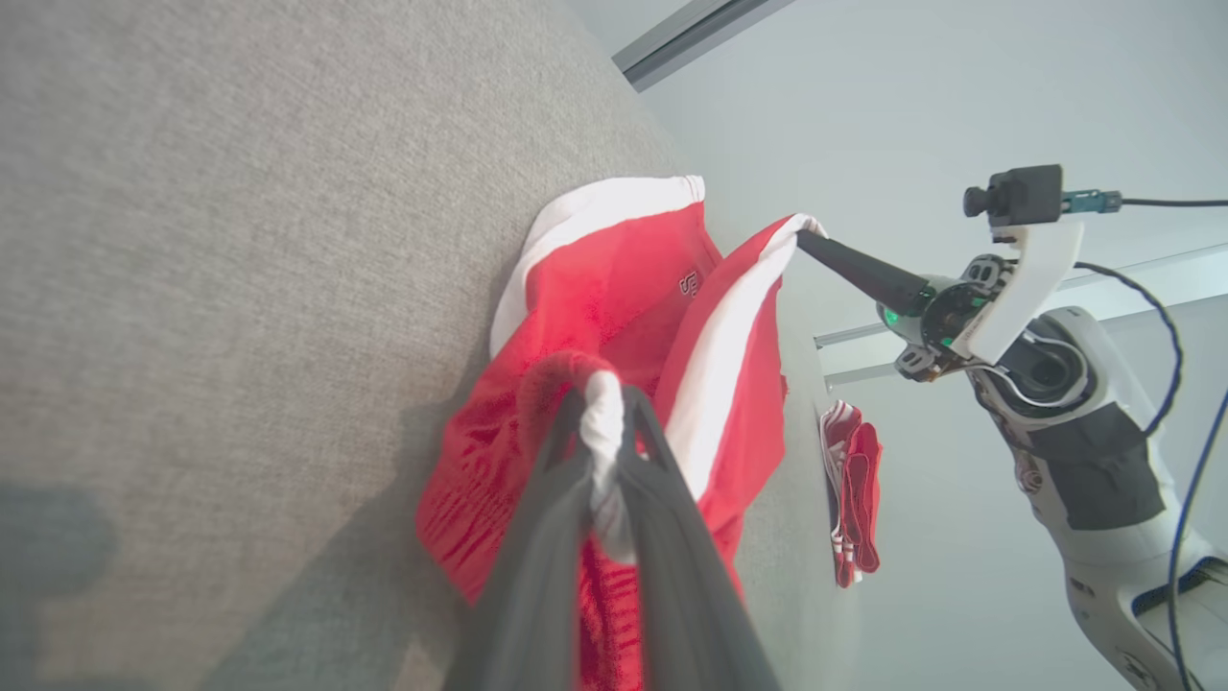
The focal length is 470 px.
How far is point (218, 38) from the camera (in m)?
0.104
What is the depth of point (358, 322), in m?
0.117
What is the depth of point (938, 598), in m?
1.042
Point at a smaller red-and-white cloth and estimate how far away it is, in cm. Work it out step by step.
Location: (854, 489)
Opposite edges: (847, 403), (865, 573)
Apparent size = √((865 - 847)² + (573 - 403)²) = 171 px
True size ≈ 17.1 cm
Depth = focal length · true size / apparent size = 470 · 17.1 / 171 = 47.0 cm
